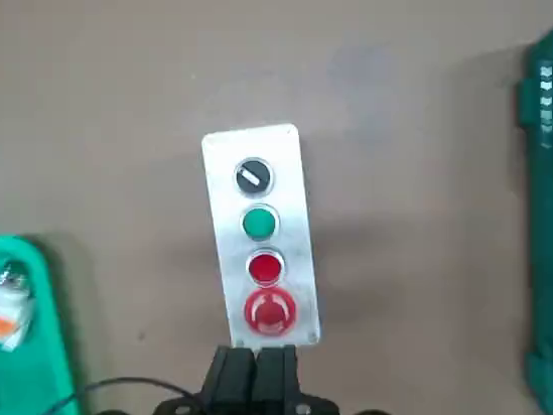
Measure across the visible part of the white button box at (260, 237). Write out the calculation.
Physical span ≈ 7.0 cm
Edge pixels: (216, 243), (309, 232)
Span in the image = √((309 − 216)² + (243 − 232)²) = 94 px
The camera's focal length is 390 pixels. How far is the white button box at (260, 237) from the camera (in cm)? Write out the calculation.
Depth = focal length × physical span / span in the image = 390 × 7.0 / 94 = 29.0 cm
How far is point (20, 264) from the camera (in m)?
0.36
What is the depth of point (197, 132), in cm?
34.6
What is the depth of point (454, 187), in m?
0.35
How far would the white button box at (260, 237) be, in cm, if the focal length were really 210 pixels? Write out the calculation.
Depth = focal length × physical span / span in the image = 210 × 7.0 / 94 = 15.6 cm
